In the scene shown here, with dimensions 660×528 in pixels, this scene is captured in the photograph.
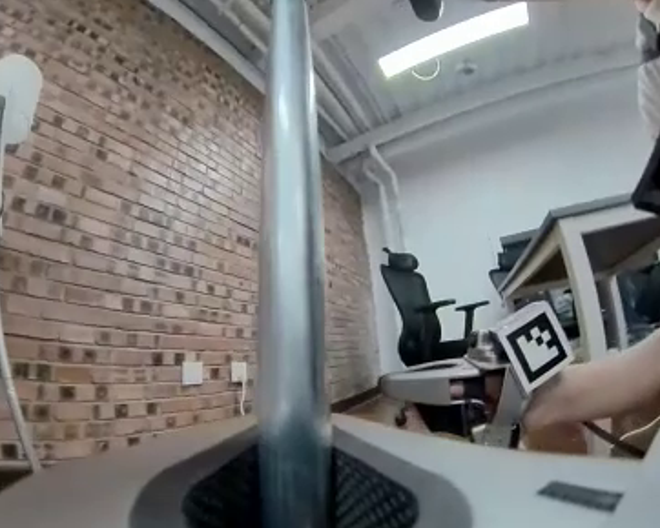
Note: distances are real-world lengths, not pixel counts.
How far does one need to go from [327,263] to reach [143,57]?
1.764 metres

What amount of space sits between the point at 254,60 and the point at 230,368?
7.209 feet

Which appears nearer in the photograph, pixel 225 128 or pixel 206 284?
pixel 206 284

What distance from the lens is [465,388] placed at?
0.253 metres

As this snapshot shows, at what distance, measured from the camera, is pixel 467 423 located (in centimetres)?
25.3

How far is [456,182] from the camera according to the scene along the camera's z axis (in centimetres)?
271.8

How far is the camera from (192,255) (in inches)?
41.33

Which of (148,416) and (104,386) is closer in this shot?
(104,386)

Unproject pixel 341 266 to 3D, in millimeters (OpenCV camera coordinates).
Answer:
(103, 22, 2371)

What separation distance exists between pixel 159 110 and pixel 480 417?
1.478 metres

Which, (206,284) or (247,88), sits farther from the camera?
(247,88)

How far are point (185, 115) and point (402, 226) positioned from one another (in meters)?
2.104

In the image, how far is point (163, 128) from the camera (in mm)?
1020

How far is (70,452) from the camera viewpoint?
1.505 ft

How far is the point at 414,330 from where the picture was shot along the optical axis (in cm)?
157.1

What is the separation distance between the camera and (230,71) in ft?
5.147

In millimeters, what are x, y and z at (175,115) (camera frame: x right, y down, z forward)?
(-708, -730, 1097)

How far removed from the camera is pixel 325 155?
2638 millimetres

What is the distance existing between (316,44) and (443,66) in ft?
4.358

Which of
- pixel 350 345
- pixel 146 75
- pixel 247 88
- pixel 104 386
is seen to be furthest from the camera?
pixel 350 345

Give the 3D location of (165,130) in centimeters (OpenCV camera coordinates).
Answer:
(-71.5, -62.0, 102.7)

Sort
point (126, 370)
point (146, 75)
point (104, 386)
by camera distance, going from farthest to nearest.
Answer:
point (146, 75) → point (126, 370) → point (104, 386)

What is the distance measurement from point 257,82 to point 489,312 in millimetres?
2686
